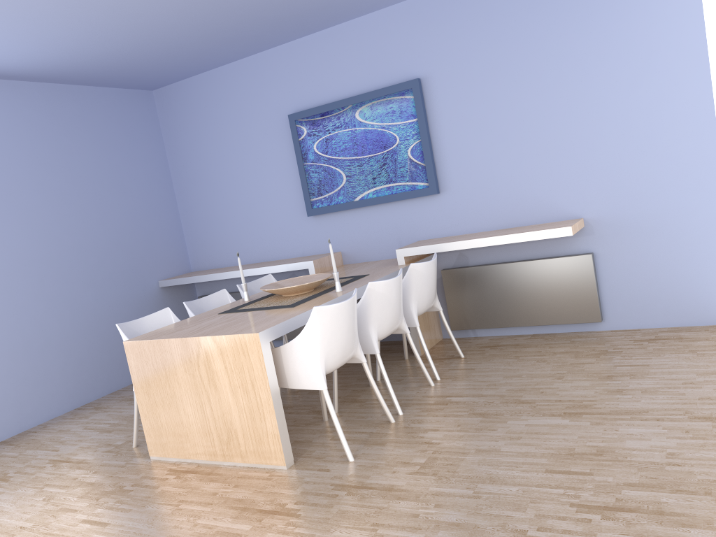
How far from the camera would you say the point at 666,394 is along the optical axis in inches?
126

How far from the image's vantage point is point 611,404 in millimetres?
3198

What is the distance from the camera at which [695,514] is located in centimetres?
214

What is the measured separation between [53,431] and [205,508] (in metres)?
2.30

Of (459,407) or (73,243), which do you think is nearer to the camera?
(459,407)

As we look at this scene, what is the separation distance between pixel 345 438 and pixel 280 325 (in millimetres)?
662

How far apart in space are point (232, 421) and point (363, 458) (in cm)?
72

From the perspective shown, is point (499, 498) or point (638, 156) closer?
point (499, 498)

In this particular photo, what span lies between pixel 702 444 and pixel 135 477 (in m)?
2.82

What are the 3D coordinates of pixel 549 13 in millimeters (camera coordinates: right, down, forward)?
(1333, -1770, 4307)

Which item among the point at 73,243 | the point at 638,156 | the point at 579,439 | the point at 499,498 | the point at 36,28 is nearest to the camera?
the point at 499,498

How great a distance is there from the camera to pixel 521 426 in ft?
10.3

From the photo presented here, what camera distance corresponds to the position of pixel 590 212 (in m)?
4.43

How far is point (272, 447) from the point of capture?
316 centimetres

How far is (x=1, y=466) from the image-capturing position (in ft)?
13.2

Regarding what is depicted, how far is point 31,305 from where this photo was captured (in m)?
4.89

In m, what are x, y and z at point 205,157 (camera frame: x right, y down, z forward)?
(-1.48, -1.08, 6.03)

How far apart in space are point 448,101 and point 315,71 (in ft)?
4.05

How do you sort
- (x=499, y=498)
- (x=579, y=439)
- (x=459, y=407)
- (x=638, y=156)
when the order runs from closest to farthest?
1. (x=499, y=498)
2. (x=579, y=439)
3. (x=459, y=407)
4. (x=638, y=156)

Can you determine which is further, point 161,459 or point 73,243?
point 73,243

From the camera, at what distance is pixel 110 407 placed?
16.3 feet

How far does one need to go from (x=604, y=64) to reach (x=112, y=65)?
3775 millimetres

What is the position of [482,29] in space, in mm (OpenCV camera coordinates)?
(915, -1755, 4545)
